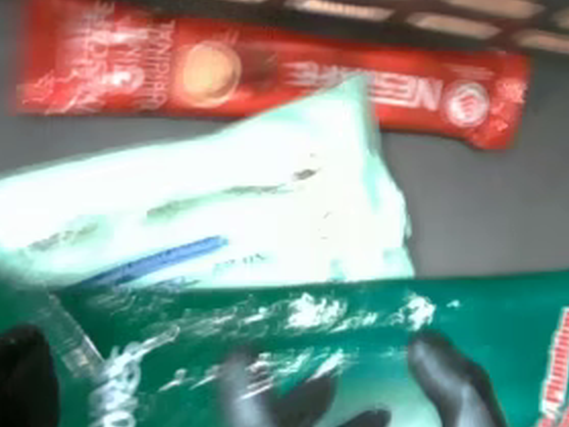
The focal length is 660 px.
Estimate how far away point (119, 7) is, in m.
0.185
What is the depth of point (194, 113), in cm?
19.5
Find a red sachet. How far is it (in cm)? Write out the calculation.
Position in the image: (119, 60)
Edge pixels: (22, 50), (525, 89)
Size in the image = √((525 − 22)² + (89 − 50)²) = 505 px
True size ≈ 15.3 cm
Distance from the camera = focal length × true size ÷ size in the image = 660 × 15.3 ÷ 505 = 20.0 cm
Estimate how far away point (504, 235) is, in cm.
23.4
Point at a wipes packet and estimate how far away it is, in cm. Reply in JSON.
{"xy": [260, 205], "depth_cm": 20.0}
